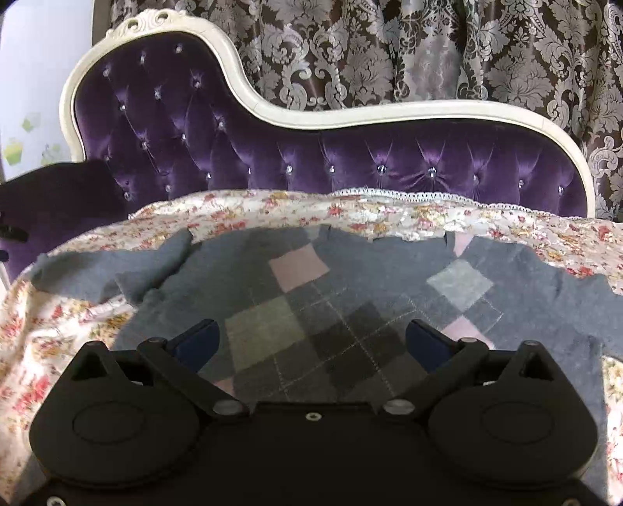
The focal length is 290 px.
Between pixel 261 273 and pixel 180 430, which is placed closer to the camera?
pixel 180 430

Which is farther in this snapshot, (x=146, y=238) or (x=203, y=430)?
(x=146, y=238)

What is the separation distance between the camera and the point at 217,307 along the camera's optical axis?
0.789 ft

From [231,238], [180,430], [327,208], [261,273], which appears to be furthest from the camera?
[327,208]

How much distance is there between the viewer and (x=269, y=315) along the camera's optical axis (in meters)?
0.23

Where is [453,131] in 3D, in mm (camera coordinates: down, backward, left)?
(-228, -461, -256)

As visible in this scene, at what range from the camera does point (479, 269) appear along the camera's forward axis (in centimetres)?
26.5

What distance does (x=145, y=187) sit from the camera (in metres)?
0.59

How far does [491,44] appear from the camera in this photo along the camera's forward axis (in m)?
0.39

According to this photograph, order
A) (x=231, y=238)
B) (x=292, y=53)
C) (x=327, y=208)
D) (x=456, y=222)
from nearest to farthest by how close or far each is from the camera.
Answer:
(x=231, y=238) → (x=456, y=222) → (x=327, y=208) → (x=292, y=53)

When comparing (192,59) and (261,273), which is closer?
(261,273)

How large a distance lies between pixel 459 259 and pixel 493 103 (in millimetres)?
383

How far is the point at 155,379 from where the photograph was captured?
0.218ft

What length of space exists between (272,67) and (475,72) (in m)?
0.42

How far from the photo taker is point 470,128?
448 millimetres

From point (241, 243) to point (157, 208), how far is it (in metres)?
0.35

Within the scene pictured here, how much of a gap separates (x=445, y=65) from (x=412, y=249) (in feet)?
1.31

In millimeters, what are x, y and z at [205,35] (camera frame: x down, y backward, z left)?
(-533, -519, 267)

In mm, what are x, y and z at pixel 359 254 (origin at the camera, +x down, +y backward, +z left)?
(-1, -309, -48)

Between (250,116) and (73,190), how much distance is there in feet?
1.43

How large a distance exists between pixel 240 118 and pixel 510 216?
571 mm

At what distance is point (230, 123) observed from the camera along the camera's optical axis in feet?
1.90

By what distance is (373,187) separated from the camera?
53.4 cm
